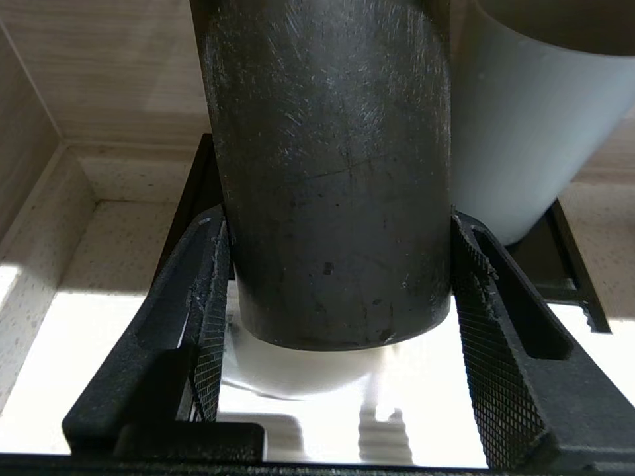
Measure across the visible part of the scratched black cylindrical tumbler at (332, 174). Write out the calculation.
Real size ≈ 5.4 cm
Edge pixels: (219, 176), (449, 173)
Size in pixels = √((449 - 219)² + (176 - 173)²) = 230 px
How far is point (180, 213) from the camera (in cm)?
22.9
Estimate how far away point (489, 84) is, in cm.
15.9
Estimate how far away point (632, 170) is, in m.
0.298
